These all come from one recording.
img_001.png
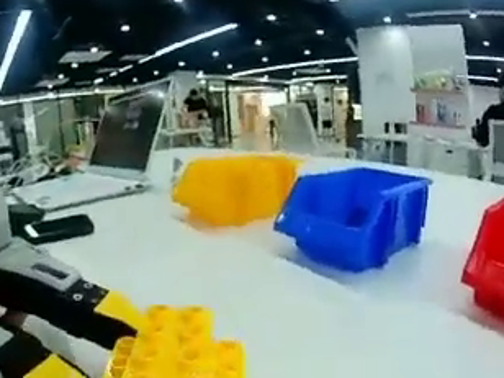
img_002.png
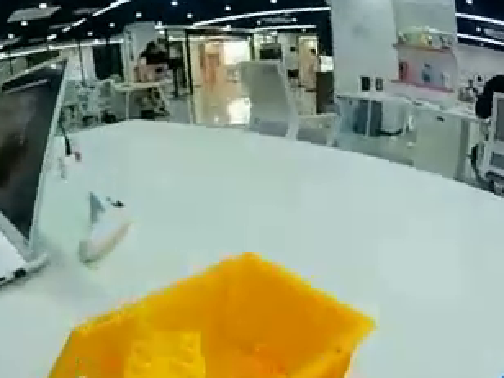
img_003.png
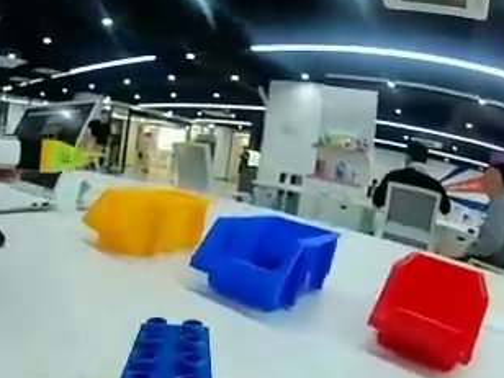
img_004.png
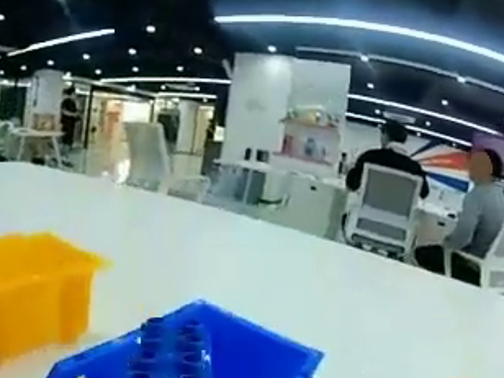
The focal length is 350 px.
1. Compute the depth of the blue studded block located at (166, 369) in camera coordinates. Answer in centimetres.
10.3
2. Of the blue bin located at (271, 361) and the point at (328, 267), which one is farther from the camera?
point at (328, 267)
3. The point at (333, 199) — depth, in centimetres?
304.5
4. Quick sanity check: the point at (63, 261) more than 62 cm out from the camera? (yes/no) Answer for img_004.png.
no
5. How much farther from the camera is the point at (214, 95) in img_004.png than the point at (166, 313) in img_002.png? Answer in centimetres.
471.7
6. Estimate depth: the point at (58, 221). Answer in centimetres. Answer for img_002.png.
47.3
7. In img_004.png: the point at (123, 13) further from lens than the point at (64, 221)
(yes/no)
yes
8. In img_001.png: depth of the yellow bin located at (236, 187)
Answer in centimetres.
46.3
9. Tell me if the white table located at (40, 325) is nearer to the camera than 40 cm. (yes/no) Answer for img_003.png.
yes
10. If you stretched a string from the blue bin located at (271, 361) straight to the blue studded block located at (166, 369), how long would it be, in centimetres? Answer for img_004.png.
14.1
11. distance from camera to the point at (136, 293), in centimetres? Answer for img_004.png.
40.5
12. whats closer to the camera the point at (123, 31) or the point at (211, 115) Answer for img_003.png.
point at (123, 31)
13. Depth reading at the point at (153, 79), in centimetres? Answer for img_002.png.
501.8
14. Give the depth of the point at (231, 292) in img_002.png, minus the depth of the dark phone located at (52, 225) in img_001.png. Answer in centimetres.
-19.6
